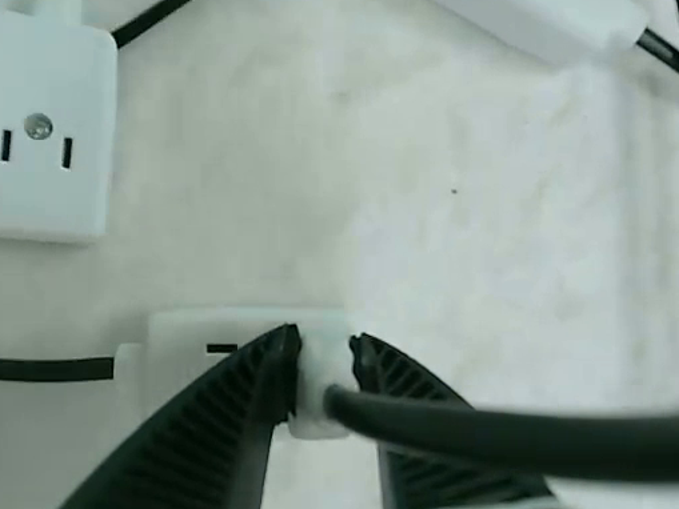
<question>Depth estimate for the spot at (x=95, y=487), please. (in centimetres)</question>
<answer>~8.2cm.</answer>
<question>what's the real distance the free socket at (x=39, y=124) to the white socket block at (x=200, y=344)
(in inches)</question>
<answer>~2.4in.</answer>
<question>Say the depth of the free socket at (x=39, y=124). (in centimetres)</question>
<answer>~13.3cm.</answer>
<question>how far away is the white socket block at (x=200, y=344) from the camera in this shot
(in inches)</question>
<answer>~5.7in.</answer>
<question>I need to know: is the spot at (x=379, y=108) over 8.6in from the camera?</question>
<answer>No.</answer>
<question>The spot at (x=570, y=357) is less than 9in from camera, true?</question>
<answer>Yes.</answer>
